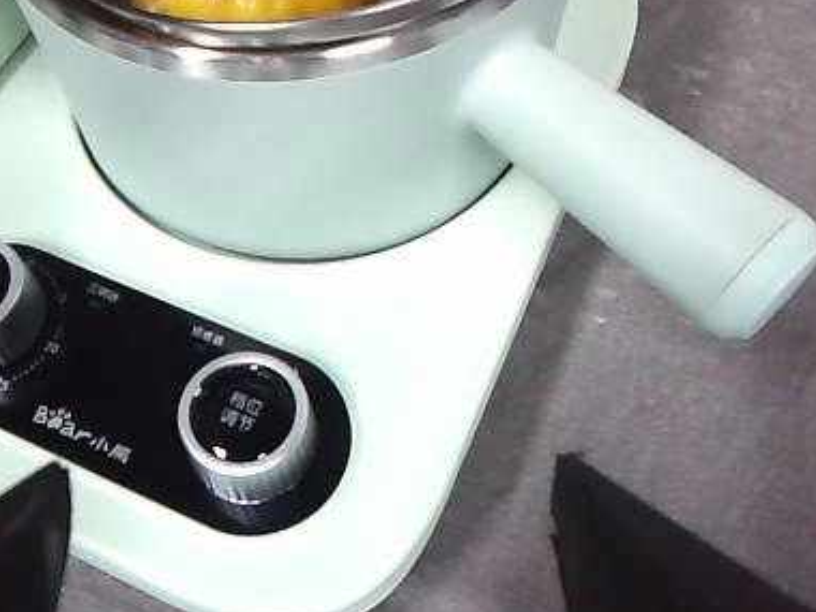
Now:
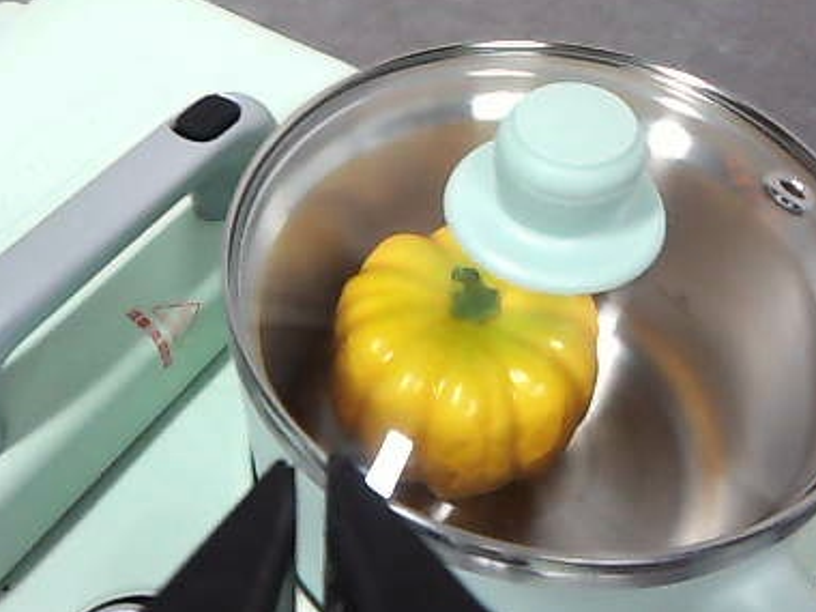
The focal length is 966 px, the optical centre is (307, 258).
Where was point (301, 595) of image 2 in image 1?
[137, 216]
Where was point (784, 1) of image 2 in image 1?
out of view
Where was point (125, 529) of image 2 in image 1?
out of view
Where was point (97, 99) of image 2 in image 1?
out of view
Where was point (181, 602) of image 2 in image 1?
on the gripper
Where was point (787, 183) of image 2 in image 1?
out of view
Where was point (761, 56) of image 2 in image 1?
out of view
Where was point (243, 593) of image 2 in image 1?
on the gripper
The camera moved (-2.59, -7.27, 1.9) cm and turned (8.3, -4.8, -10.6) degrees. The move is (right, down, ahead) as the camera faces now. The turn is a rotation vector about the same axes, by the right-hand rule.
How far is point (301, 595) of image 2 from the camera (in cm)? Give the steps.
Match in image 1: (137, 216)
Lens distortion: small
With the camera's turn undone = (137, 216) rotated by (-8.3, 4.8, 10.6) degrees = (216, 332)
Disparity in y = 332 - 595 = -263 px
Pixels from centre = 332 - 258 = 74 px
Depth = (focal length * move down - pixels from centre * move ahead) / disparity = (966 * (-7.27) - 74 * 1.9) / (-263) = (-7022.82 - 140.6) / (-263) = -7163.42 / (-263) = 27.2 cm
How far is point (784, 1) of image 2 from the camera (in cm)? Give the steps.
Match in image 1: out of view, so can't triangulate
Depth ≈ 53.3 cm
